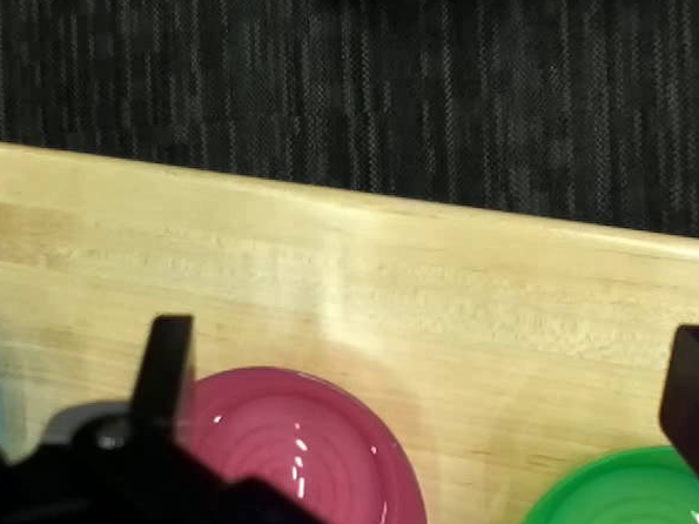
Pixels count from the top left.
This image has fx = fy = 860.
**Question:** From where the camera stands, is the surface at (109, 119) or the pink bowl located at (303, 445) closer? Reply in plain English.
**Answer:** Of the pink bowl located at (303, 445) and the surface at (109, 119), the one nearer the lens is the pink bowl located at (303, 445).

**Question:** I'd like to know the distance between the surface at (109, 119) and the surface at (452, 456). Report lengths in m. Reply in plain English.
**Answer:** Measured point to point, the surface at (109, 119) and the surface at (452, 456) are 1.144 meters apart.

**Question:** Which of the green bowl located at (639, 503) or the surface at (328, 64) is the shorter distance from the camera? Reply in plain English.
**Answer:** Of the surface at (328, 64) and the green bowl located at (639, 503), the one nearer the lens is the green bowl located at (639, 503).

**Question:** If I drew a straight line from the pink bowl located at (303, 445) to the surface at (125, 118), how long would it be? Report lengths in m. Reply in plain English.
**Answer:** The 3D distance between the pink bowl located at (303, 445) and the surface at (125, 118) comes to 1.120 meters.

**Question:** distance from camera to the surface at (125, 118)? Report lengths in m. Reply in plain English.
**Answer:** The surface at (125, 118) appears at a camera distance of 1.373 meters.

